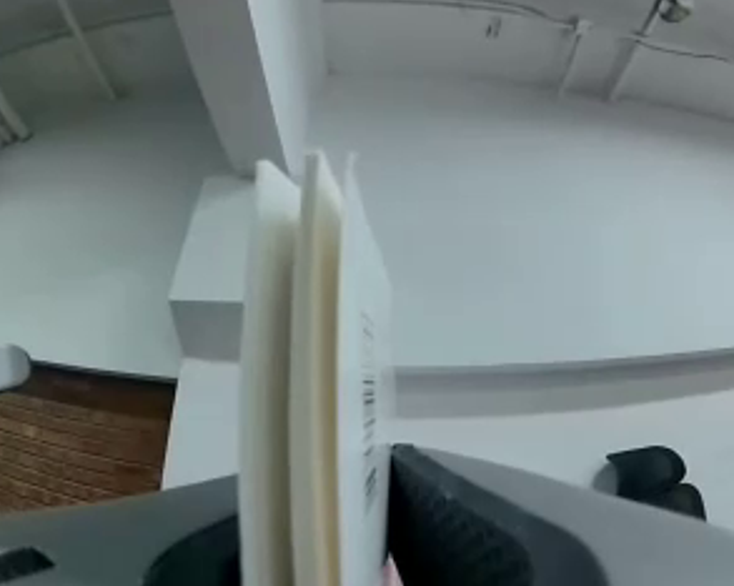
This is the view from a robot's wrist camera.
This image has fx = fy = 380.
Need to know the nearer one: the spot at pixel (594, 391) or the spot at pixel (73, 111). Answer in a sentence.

Of the spot at pixel (594, 391) and the spot at pixel (73, 111), nearest the camera position is the spot at pixel (594, 391).

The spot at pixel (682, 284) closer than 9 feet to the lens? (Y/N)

Y.

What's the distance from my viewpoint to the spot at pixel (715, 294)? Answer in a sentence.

From the viewpoint of this photo, the spot at pixel (715, 294) is 4.3 feet away.

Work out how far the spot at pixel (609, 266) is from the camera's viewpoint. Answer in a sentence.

The spot at pixel (609, 266) has a depth from the camera of 4.6 feet.

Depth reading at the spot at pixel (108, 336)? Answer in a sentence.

The camera is separated from the spot at pixel (108, 336) by 4.4 feet.

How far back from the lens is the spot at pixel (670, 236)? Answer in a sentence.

Measured from the camera, the spot at pixel (670, 236) is 4.8 feet away.

